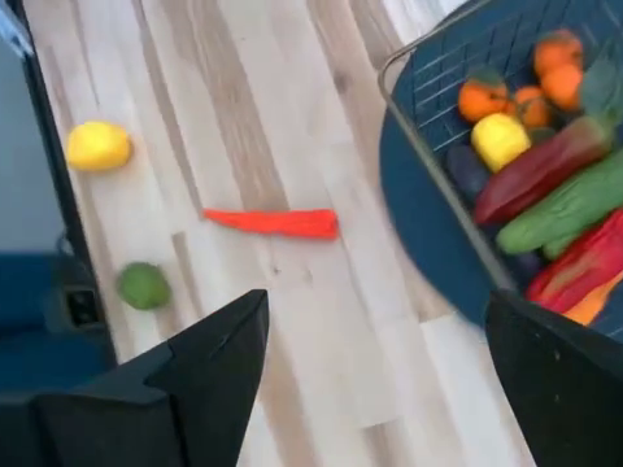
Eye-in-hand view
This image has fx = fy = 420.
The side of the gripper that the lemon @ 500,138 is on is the right.
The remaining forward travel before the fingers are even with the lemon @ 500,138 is 0.280m.
